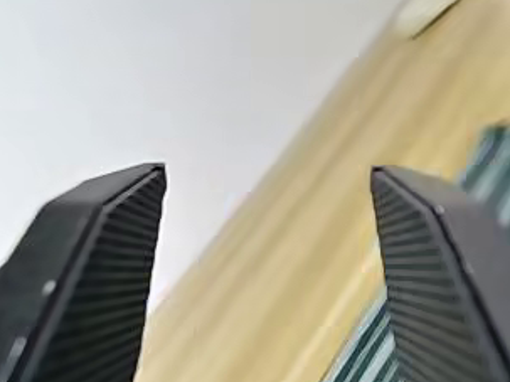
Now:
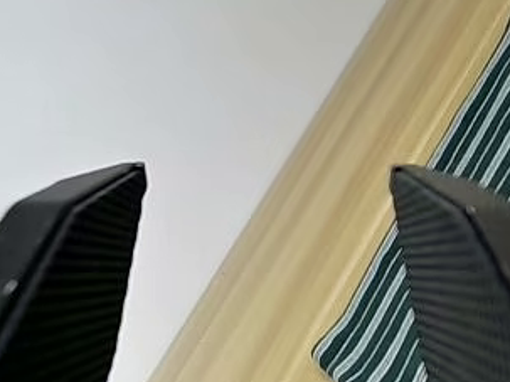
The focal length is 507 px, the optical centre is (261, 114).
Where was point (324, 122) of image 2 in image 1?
[282, 183]
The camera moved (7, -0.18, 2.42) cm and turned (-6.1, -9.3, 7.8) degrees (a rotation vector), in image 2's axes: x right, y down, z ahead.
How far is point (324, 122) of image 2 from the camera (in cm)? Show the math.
Match in image 1: (282, 183)
Lens distortion: small
Corrected for the turn = (282, 183) rotated by (6.1, 9.3, -7.8) degrees = (371, 120)
Shift in x = 371 - 324 = 47 px
Pixels from centre = 371 - 261 = 110 px
Depth = (focal length * move right - pixels from centre * move ahead) / shift = (507 * 7 - 110 * 2.42) / 47 = (3549 - 266.2) / 47 = 3282.8 / 47 = 69.8 cm
